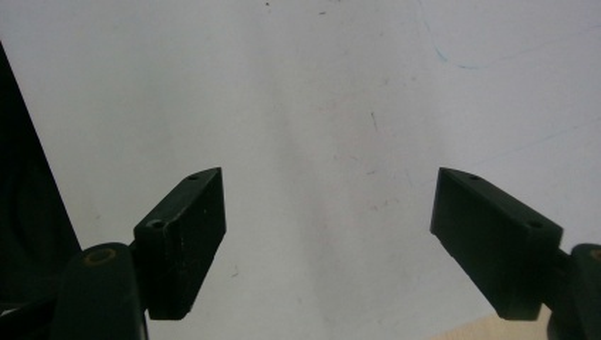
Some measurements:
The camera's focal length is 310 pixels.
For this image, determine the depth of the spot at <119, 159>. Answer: The depth is 22.4 cm.
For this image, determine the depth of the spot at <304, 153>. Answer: The depth is 23.3 cm.
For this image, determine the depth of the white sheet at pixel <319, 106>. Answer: The depth is 23.3 cm.
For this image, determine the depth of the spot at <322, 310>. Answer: The depth is 23.9 cm.
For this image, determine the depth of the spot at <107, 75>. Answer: The depth is 22.1 cm.
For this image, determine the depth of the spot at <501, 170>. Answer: The depth is 24.5 cm.
